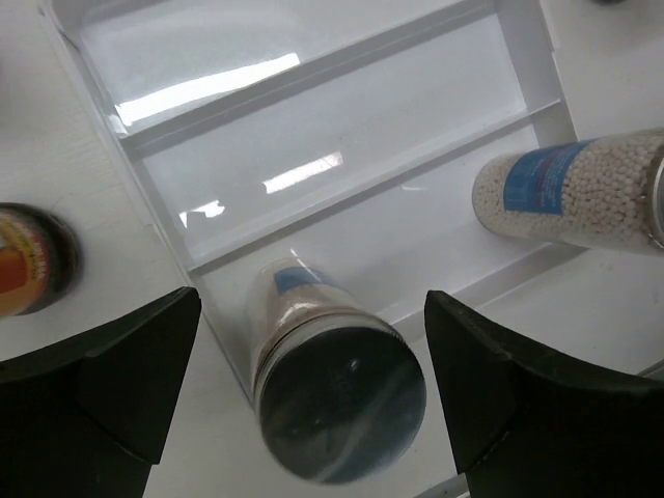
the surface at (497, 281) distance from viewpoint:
30.7 cm
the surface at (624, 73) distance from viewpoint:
30.9 cm
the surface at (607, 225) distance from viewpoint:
18.6 cm
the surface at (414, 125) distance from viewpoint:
28.0 cm
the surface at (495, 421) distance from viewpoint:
8.6 cm
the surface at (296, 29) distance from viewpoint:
25.8 cm
